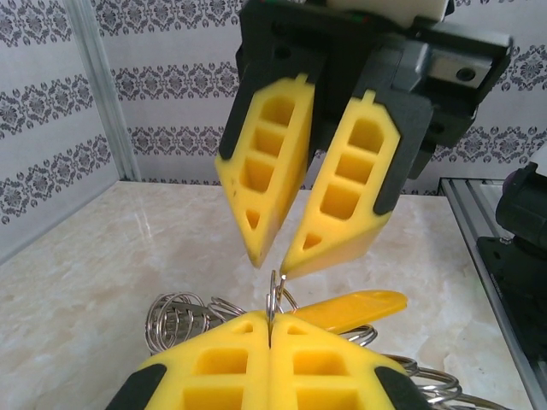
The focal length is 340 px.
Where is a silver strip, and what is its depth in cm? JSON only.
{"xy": [97, 80], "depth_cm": 74.4}
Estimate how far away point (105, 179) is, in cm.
80.5
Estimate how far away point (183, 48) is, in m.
0.68
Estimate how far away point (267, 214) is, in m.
0.11
